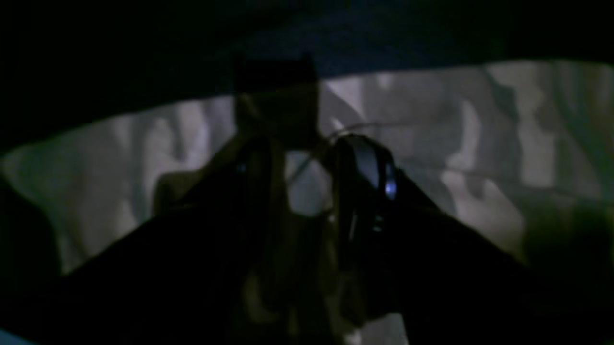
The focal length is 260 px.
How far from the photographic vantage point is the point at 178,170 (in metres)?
0.12

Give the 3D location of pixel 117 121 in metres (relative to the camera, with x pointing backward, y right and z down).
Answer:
(-0.120, -0.090, -0.025)

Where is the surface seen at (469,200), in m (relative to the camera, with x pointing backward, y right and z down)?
(-0.103, 0.062, 0.010)

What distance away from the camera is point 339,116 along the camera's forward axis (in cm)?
11.2

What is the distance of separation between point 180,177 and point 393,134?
10.0 centimetres

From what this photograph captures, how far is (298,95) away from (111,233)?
0.11 metres

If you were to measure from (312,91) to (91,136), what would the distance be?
104 mm

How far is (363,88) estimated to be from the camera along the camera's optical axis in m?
0.11

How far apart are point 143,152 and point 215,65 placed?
0.175ft

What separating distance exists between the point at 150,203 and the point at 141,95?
5.1 cm

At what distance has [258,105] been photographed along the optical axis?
11.7cm

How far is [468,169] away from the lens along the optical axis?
0.336 ft

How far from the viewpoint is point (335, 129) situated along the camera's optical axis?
0.11 meters

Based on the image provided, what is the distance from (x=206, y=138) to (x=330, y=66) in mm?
65

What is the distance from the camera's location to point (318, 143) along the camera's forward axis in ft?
0.37

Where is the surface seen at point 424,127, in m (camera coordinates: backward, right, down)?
(-0.106, 0.046, -0.020)

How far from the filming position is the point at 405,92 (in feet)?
0.35

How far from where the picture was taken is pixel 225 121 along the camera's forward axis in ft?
0.40
